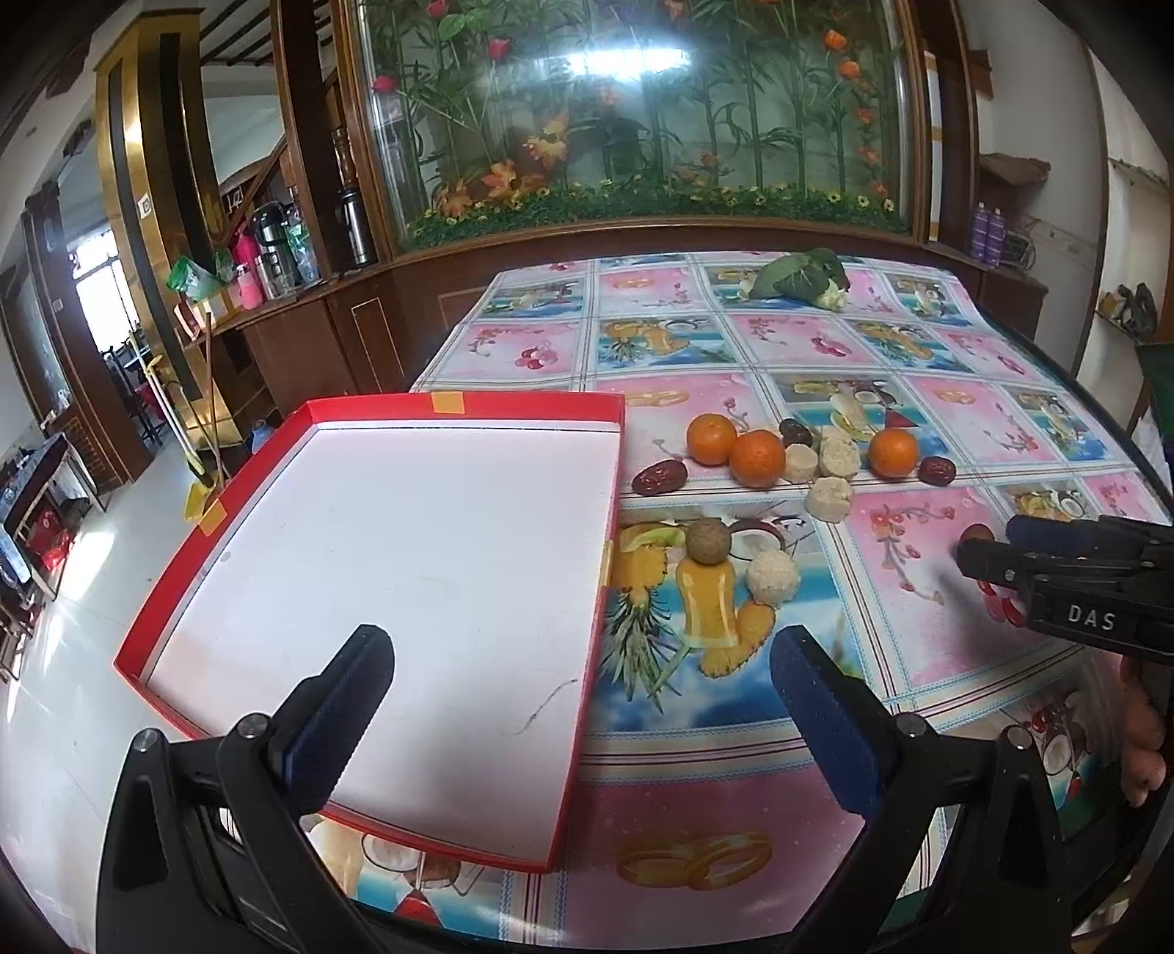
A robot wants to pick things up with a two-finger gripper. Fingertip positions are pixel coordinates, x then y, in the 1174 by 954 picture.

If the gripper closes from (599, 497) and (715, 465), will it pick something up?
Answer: No

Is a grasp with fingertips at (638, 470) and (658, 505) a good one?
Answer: Yes

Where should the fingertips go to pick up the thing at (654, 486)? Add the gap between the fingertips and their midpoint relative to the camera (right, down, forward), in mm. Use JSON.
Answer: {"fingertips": [[637, 458], [689, 511]], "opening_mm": 55, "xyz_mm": [46, -8, 258]}

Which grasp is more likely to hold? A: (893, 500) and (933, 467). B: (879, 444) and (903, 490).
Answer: B

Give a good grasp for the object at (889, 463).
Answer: [[847, 454], [924, 463]]

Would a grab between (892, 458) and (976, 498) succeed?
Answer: No

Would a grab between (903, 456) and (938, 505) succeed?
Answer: No

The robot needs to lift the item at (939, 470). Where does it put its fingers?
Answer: [[914, 451], [960, 506]]

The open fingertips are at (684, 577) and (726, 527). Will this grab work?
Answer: Yes

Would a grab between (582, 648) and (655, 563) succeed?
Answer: No

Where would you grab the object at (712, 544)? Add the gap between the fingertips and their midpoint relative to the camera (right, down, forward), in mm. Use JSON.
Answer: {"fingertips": [[682, 584], [731, 523]], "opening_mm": 48, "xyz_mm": [62, 27, 214]}

